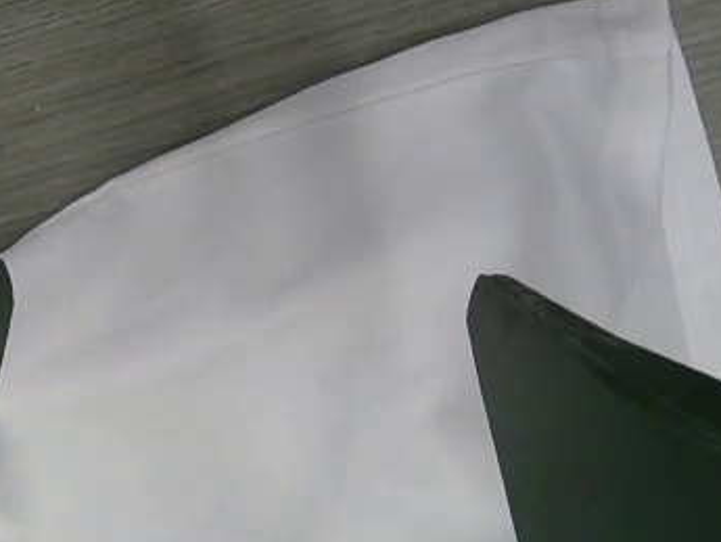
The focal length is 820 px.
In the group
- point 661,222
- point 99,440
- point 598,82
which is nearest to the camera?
point 598,82

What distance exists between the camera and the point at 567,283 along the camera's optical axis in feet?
0.824

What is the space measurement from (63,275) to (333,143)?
95 mm

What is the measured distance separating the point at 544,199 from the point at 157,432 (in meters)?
0.141

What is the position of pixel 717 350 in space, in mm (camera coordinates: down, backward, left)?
(22, -256, -103)

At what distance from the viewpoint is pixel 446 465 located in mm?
267

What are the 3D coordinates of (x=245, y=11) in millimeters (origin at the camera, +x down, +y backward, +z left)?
(-75, -231, 33)

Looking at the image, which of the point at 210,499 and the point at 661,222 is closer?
the point at 661,222

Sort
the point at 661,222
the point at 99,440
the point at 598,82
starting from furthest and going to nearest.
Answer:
the point at 99,440, the point at 661,222, the point at 598,82

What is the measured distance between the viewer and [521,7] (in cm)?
23.0

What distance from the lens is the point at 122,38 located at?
0.764 ft

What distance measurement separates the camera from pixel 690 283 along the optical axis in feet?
0.823

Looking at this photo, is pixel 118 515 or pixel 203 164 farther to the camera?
pixel 118 515

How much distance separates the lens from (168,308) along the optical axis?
0.834ft

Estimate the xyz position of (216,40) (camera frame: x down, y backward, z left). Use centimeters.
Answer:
(-6.8, -23.3, 4.2)

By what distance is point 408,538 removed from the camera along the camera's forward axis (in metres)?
0.273

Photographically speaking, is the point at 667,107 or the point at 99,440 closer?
the point at 667,107

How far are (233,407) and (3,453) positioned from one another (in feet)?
0.268

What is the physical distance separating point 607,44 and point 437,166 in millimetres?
56

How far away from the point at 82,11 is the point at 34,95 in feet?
0.098

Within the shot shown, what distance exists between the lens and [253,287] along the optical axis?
25.2cm

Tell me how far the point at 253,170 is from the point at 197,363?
65 mm

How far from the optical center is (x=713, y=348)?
256mm
